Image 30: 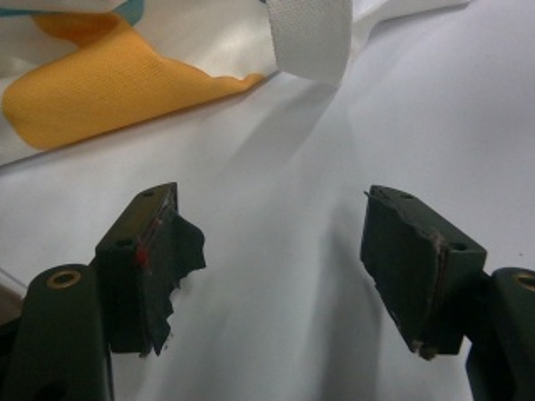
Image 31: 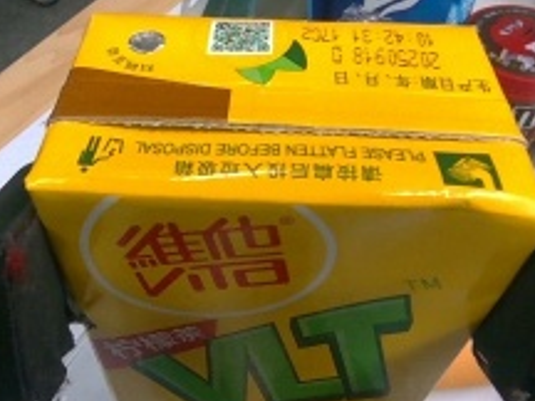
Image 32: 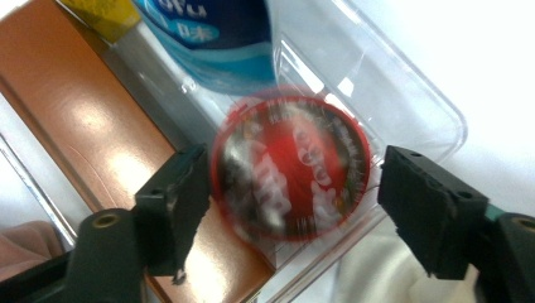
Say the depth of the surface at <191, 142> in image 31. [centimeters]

The surface at <191, 142> in image 31 sits about 8 centimetres away.

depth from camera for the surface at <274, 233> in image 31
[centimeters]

7 centimetres from the camera.

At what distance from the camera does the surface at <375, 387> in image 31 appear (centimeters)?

The camera is 11 centimetres from the surface at <375, 387> in image 31.

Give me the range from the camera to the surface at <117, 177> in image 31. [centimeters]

7 centimetres, roughly.

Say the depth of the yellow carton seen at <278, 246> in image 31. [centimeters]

About 8 centimetres.

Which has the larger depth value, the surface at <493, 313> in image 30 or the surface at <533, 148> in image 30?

The surface at <533, 148> in image 30 is further away.

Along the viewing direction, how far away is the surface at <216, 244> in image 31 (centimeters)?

8 centimetres from the camera.

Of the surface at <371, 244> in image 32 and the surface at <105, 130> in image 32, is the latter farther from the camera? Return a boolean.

false

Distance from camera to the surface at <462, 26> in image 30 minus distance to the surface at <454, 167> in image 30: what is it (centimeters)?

The gap is 5 centimetres.

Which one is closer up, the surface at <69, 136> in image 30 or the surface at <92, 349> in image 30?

The surface at <92, 349> in image 30, it seems.

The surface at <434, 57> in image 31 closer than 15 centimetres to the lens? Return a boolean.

true

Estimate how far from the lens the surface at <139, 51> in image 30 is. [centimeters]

About 13 centimetres.

